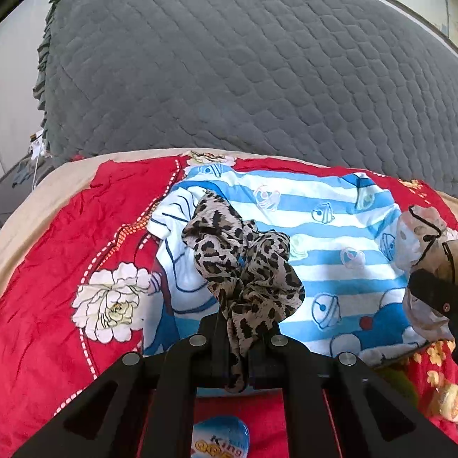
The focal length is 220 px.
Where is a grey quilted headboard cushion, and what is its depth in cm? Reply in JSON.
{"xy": [321, 81], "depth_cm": 37.2}
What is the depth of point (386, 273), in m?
0.232
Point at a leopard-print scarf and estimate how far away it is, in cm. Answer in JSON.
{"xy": [258, 290], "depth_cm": 9.5}
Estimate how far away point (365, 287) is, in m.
0.219
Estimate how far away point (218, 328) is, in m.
0.085
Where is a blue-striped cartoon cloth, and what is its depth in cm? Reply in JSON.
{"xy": [339, 221], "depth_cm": 29.1}
